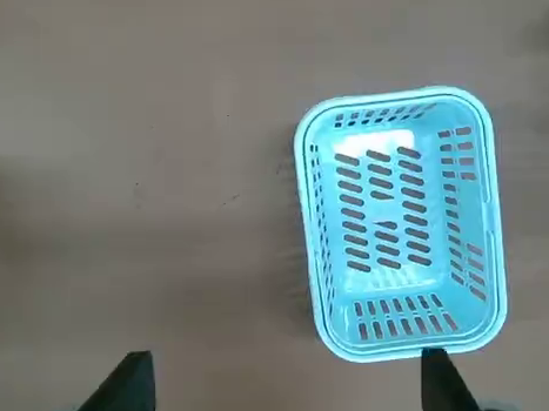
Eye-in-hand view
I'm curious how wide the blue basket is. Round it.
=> 20 cm wide.
